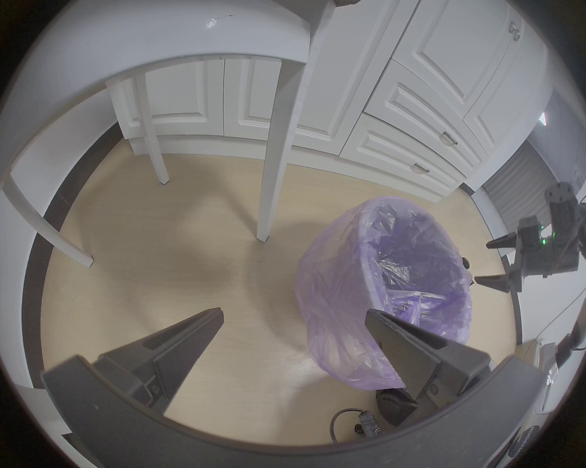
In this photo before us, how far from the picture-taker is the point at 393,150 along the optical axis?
0.491 metres

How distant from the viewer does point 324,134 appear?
0.456 meters

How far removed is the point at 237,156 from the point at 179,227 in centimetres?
32.6

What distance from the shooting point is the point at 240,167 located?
1.631 ft

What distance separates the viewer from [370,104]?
353mm

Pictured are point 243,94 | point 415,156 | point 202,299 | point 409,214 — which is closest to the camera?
point 409,214

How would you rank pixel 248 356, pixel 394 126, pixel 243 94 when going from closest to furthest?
1. pixel 248 356
2. pixel 243 94
3. pixel 394 126

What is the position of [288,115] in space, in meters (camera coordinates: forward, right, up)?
(0.140, -0.004, 0.123)

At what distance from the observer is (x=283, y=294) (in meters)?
0.336

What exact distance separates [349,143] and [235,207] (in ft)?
1.421

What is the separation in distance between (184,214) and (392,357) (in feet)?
1.545

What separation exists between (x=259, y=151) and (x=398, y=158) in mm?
544

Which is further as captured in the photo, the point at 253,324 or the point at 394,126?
the point at 394,126

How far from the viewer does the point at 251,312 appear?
0.986 feet

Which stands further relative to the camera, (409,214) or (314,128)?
(314,128)

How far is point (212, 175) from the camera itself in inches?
17.75

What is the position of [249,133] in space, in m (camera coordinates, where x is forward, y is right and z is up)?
(0.438, -0.136, 0.319)

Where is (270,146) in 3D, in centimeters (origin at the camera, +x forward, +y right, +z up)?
(17.7, -2.8, 10.7)

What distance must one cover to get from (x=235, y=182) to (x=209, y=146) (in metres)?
0.182

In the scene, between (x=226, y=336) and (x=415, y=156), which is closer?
(x=226, y=336)

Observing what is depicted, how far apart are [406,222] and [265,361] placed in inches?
14.04

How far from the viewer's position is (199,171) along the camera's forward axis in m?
0.448

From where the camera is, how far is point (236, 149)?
0.491 metres
